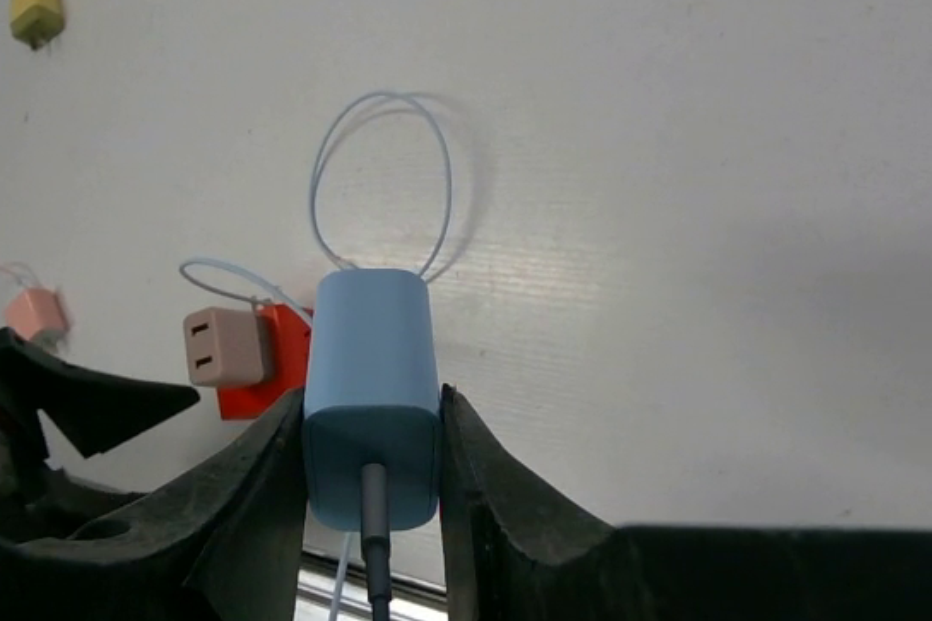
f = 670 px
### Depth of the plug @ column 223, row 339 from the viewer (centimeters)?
35.4

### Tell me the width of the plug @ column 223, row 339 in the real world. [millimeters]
43

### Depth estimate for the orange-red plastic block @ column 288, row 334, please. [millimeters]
388

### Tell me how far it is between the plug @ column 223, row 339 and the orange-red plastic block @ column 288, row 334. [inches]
1.7

